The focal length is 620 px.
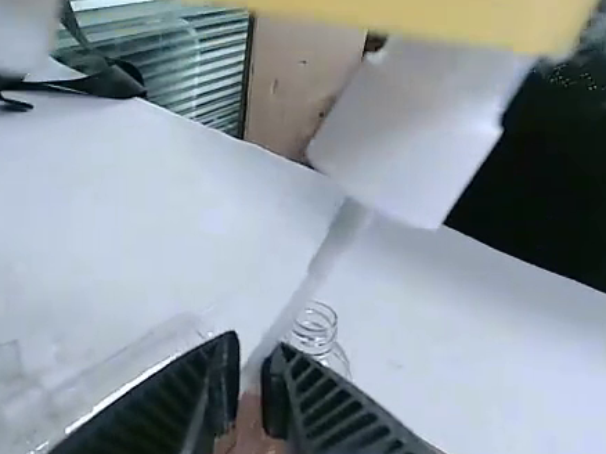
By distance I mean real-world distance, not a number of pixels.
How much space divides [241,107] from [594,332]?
951 mm

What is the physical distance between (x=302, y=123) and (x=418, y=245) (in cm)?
104.0

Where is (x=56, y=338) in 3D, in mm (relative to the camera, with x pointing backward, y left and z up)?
(-354, 143, -64)

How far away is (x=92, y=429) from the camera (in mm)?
97

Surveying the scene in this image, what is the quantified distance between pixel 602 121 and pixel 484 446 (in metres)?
0.282

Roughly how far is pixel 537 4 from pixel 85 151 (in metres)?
0.538

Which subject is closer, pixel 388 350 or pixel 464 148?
pixel 464 148

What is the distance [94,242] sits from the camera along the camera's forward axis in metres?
0.442

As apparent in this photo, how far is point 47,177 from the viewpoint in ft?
1.665

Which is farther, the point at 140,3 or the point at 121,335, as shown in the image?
the point at 140,3

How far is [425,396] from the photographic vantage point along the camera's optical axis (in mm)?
362

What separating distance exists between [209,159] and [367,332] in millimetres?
256

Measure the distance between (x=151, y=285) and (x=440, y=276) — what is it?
21.3cm

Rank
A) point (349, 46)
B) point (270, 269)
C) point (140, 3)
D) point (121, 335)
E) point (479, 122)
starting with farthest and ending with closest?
point (349, 46)
point (140, 3)
point (270, 269)
point (121, 335)
point (479, 122)

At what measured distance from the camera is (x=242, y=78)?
124.9 cm

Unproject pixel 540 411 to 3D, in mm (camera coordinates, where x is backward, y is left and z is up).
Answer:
(-367, -138, -108)

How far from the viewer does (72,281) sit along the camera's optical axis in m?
0.401

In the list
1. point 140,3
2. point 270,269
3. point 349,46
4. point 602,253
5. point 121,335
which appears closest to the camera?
point 121,335

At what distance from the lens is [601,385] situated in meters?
0.395

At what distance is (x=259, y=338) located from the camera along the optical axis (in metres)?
0.382

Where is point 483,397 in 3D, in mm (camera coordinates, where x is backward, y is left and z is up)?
(-369, -106, -101)

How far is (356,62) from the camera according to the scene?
164.0 centimetres

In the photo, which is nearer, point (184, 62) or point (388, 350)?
point (388, 350)
